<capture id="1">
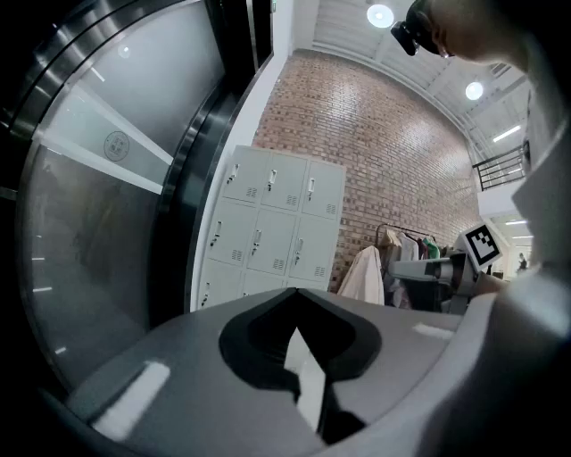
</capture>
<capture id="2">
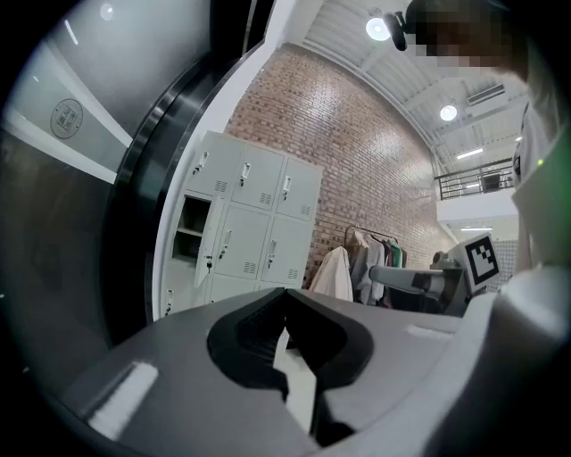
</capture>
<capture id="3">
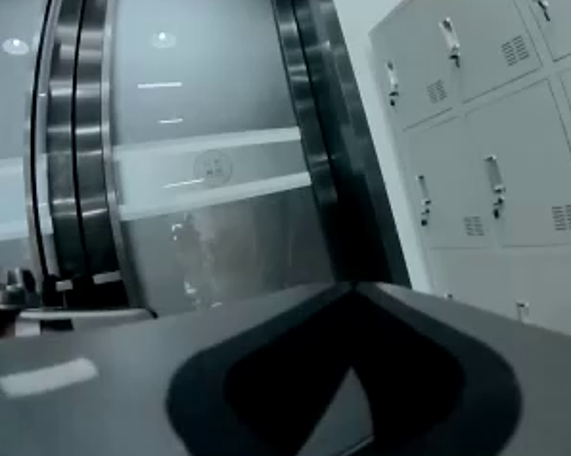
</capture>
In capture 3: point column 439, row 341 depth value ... 0.068 meters.
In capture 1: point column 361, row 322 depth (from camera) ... 0.053 meters.
